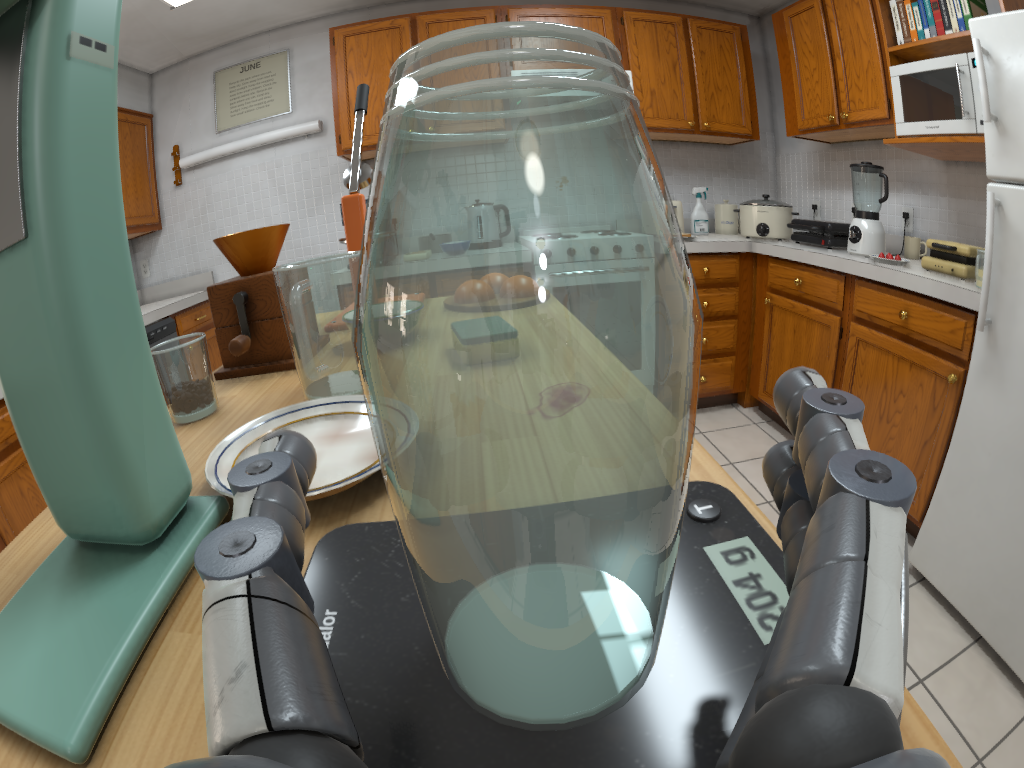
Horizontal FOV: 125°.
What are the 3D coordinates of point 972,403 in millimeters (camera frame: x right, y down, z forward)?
(1213, 51, 814)

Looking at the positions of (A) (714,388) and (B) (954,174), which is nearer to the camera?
(B) (954,174)

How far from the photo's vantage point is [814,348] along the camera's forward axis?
5.387 feet

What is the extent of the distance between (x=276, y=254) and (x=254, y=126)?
2.286 m

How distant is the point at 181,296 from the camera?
2.285 m

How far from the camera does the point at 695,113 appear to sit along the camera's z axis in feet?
6.604

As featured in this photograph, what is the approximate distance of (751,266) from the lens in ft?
6.671

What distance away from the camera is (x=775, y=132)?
2344 millimetres

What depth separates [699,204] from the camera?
2.286 meters

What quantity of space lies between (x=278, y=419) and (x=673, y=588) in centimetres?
34.5

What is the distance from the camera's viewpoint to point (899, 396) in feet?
3.887

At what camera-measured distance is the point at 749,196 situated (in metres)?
2.495

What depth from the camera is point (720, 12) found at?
2.060 m

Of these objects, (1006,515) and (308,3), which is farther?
(308,3)

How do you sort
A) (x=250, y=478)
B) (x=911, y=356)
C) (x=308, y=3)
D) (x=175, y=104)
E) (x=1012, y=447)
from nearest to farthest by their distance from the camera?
1. (x=250, y=478)
2. (x=1012, y=447)
3. (x=911, y=356)
4. (x=308, y=3)
5. (x=175, y=104)

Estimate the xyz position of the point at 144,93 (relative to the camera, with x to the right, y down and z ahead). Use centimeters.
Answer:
(-222.7, -176.0, 183.8)

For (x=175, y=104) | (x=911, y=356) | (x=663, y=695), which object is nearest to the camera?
(x=663, y=695)

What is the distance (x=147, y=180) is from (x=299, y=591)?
10.195 ft

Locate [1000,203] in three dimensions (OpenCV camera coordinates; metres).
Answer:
(1.163, -0.430, 0.620)

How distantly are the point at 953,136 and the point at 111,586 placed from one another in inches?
77.99

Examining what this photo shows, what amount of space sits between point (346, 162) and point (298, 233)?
477 mm

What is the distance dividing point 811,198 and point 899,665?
9.643ft
